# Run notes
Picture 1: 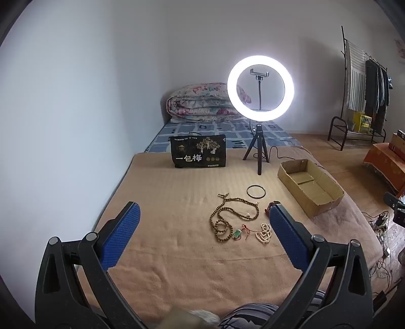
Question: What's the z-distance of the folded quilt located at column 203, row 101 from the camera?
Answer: Approx. 50.5in.

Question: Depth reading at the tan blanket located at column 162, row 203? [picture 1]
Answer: Approx. 20.0in.

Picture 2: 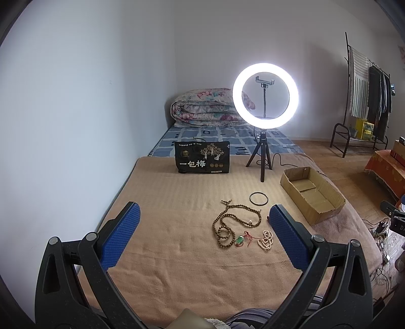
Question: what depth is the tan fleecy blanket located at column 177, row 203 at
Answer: Approx. 21.0in.

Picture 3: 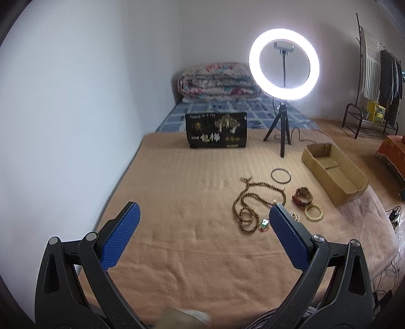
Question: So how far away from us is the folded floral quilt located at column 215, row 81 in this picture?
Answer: Approx. 45.6in.

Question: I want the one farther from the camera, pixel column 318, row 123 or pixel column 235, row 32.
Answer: Pixel column 318, row 123.

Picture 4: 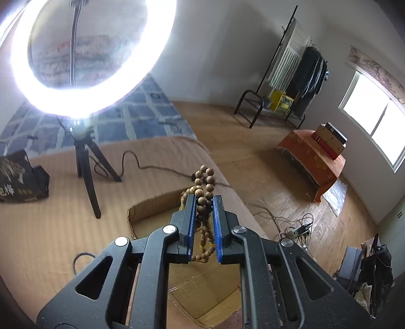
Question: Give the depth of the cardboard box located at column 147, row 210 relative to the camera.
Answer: Approx. 11.5in.

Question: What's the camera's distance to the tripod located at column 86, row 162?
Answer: Approx. 8.9in.

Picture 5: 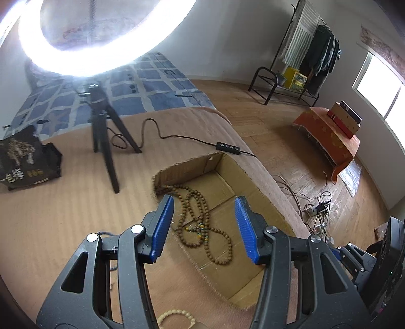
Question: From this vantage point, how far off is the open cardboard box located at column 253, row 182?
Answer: Approx. 11.4in.

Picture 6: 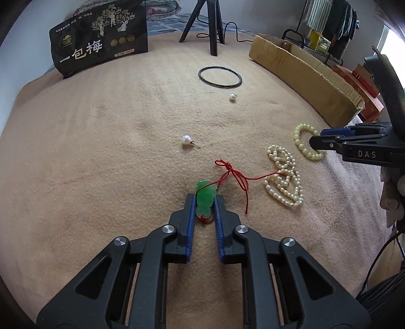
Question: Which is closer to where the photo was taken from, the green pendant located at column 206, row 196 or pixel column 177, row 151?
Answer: The green pendant located at column 206, row 196.

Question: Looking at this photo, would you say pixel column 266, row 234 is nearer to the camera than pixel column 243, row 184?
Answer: Yes.

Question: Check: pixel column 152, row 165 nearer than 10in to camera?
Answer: Yes.

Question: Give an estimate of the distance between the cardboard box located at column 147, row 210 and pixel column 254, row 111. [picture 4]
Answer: Approx. 90.9in.

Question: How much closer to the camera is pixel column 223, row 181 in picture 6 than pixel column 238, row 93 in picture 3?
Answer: 42.4in.

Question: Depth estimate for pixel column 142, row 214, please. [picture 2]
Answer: Approx. 18.8in.

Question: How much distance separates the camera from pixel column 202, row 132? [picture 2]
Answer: Approx. 48.9in.

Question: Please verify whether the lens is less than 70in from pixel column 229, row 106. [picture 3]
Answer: Yes.

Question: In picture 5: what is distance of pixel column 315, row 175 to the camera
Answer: Approx. 39.6in.

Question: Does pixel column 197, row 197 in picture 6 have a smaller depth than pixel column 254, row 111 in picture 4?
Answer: Yes.

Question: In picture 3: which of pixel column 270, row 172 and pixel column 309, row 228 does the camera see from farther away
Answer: Pixel column 270, row 172.

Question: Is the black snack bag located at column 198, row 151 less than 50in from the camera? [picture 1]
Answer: Yes.

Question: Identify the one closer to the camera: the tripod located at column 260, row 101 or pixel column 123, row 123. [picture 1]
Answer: The tripod located at column 260, row 101.

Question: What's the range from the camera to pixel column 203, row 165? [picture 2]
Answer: Approx. 26.9in.

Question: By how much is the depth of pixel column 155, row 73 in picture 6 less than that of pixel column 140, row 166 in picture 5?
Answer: 4.3in.

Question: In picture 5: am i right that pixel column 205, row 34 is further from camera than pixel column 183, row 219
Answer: Yes.

